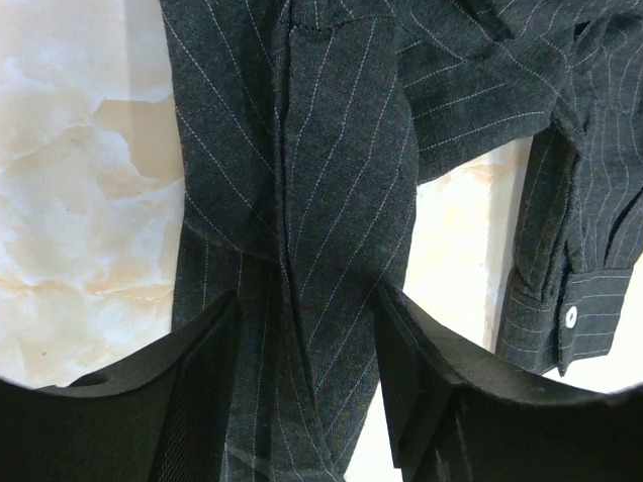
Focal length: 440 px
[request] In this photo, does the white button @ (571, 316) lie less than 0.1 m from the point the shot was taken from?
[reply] no
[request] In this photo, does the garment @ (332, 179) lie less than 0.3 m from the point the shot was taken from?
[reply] yes
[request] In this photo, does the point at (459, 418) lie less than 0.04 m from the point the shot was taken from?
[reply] no
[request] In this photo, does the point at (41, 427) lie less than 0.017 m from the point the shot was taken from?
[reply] no
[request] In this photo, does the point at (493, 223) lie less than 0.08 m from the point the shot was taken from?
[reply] no
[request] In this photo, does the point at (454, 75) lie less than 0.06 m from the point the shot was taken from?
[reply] no
